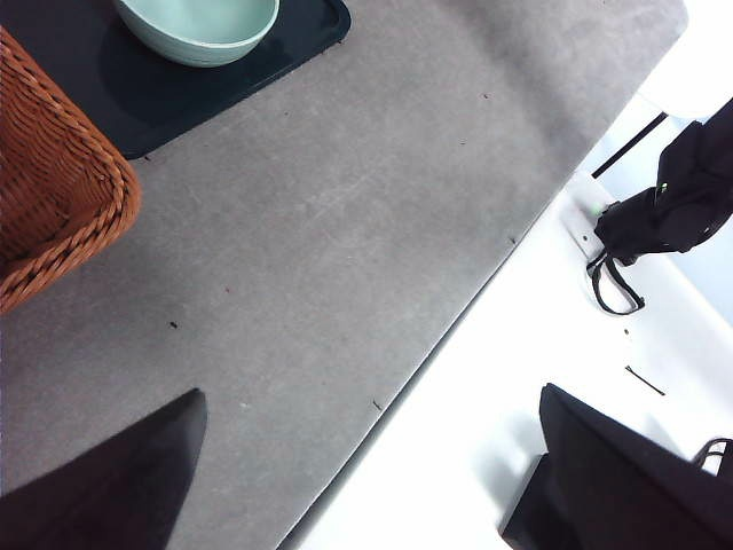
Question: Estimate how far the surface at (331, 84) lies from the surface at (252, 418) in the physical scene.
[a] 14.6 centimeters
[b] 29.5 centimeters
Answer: b

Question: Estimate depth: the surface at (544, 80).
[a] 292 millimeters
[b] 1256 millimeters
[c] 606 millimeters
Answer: c

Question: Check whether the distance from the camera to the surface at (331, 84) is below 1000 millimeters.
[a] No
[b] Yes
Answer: b

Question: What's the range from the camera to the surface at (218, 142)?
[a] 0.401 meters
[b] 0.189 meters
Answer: a

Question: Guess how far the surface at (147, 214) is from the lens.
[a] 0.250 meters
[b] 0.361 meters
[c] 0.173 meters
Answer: b

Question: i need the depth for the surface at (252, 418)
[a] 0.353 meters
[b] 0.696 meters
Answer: a

